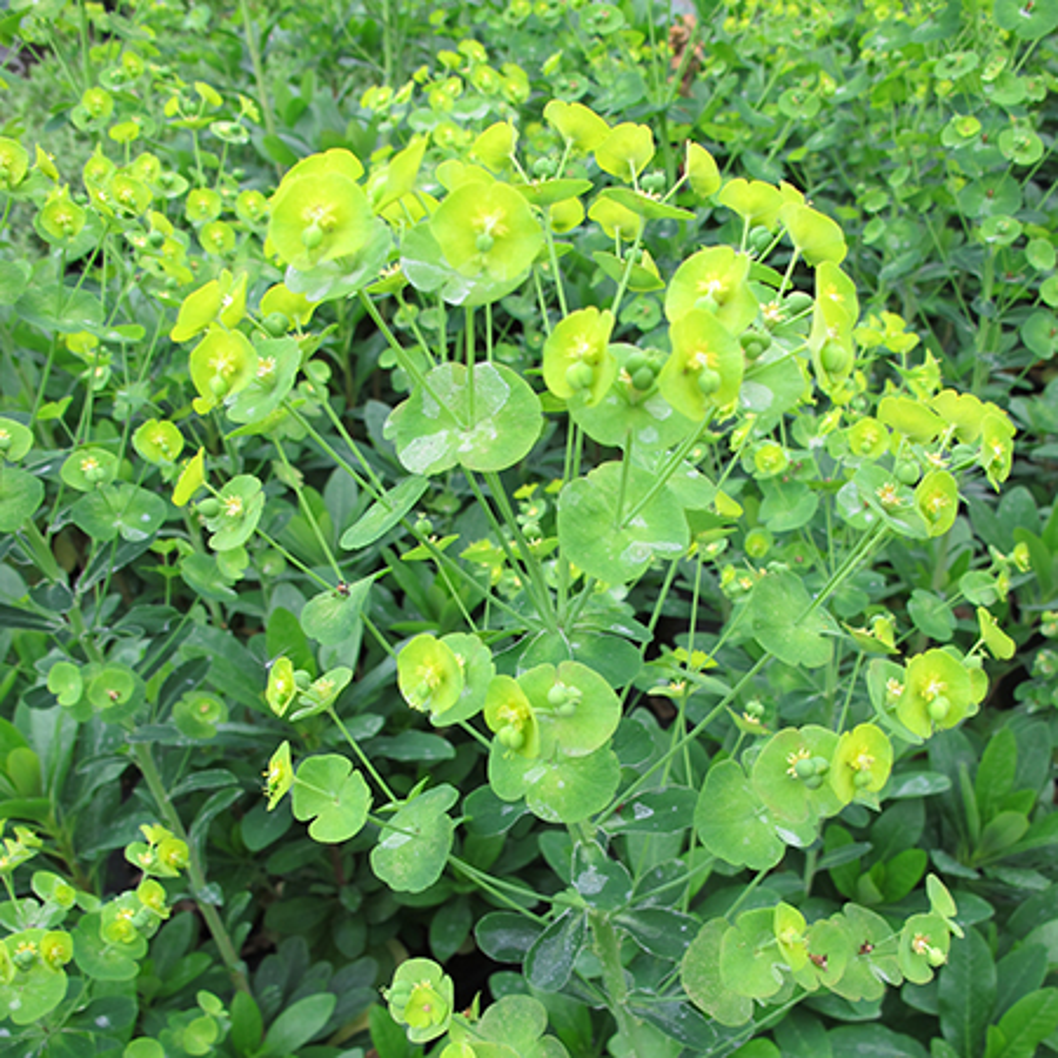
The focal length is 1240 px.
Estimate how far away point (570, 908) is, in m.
0.225
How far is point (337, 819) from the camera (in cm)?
19.8
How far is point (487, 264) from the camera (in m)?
0.175
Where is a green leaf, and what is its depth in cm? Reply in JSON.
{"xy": [464, 424], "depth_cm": 19.0}
